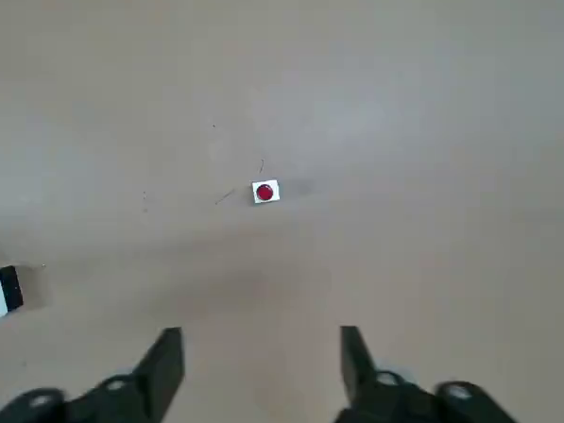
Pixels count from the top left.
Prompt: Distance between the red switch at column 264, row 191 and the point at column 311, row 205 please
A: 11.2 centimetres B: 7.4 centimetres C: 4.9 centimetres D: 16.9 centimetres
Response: A

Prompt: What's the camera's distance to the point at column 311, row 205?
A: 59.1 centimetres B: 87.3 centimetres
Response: A

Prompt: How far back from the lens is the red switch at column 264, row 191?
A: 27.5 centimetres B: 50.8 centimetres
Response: B

